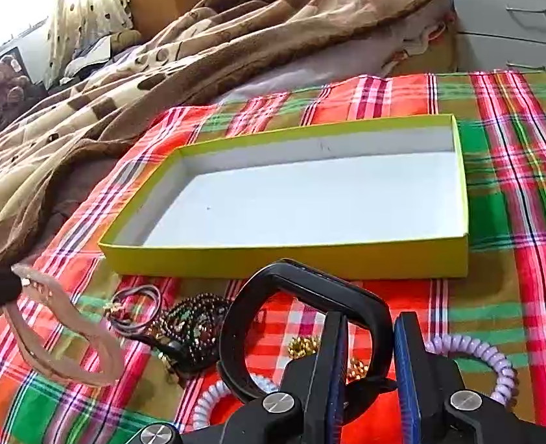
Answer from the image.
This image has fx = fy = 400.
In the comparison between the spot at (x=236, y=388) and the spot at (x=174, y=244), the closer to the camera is the spot at (x=236, y=388).
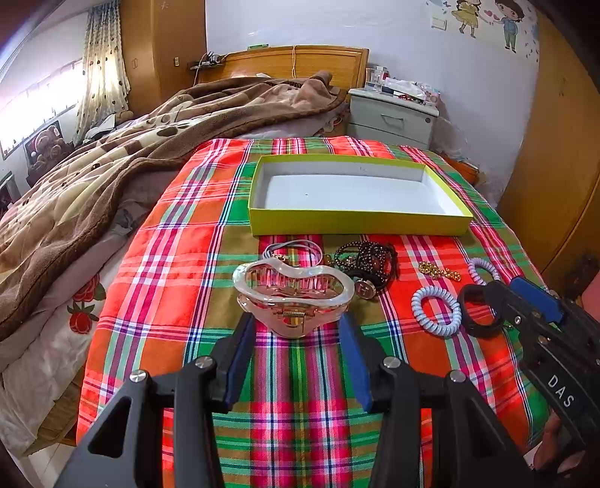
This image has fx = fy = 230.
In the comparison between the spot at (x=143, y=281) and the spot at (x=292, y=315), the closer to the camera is the spot at (x=292, y=315).
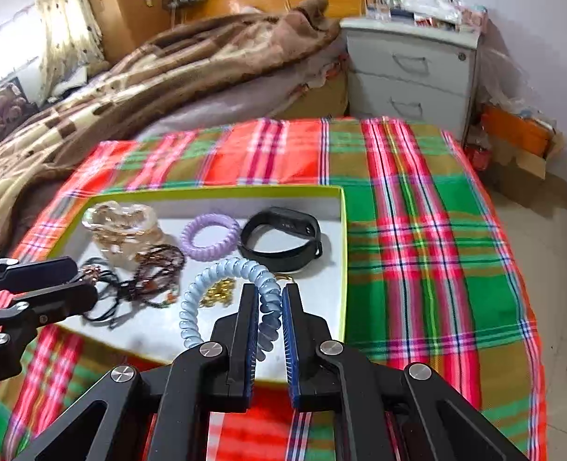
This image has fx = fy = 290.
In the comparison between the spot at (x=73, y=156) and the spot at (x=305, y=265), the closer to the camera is the spot at (x=305, y=265).
